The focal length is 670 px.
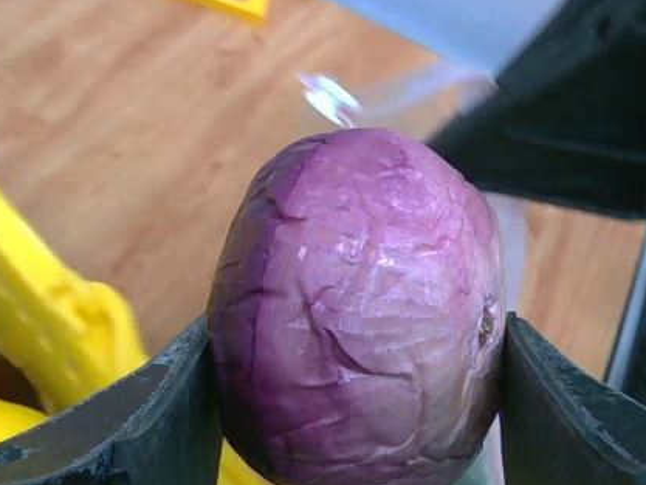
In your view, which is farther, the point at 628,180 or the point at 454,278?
the point at 628,180

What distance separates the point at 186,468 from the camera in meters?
0.098

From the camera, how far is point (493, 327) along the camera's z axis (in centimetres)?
12.2

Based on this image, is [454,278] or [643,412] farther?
[454,278]

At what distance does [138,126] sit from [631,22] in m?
0.496

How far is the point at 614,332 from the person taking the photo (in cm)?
55.3

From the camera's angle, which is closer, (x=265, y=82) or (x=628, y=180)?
(x=628, y=180)

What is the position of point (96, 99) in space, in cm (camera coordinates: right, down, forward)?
(-19.9, -12.6, 61.1)

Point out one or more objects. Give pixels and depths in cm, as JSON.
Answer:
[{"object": "purple toy onion", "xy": [357, 321], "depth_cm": 10.7}]

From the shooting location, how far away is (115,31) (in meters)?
0.661

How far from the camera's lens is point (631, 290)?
0.581 metres

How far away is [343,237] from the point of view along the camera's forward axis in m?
0.109

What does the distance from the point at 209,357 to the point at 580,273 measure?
0.527 meters

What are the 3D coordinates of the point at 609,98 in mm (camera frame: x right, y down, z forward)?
(86, -43, 194)

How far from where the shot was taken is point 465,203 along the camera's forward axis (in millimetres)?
122

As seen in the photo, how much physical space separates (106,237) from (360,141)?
0.448 metres

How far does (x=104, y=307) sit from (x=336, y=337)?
0.505 feet

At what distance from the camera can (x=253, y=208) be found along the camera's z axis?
11.9 cm
